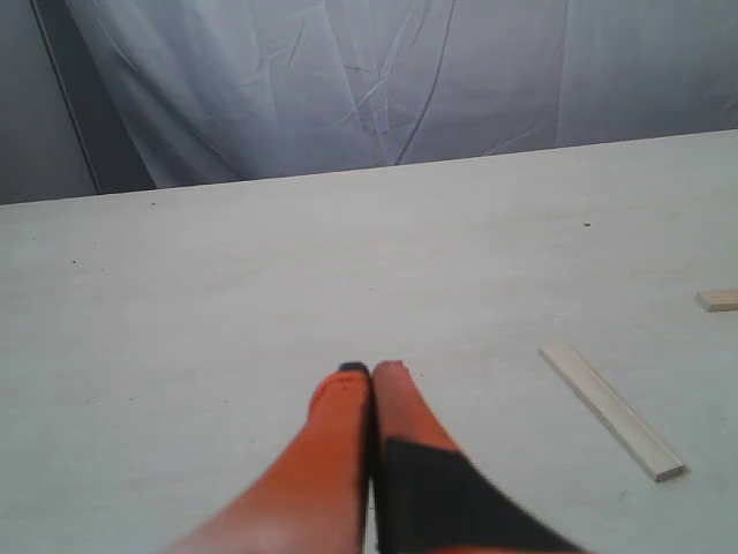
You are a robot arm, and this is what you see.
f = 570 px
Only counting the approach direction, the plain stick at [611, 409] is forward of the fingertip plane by 18.8 cm.
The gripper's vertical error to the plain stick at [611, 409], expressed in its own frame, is 13.7 cm down.
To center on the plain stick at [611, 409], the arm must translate right.
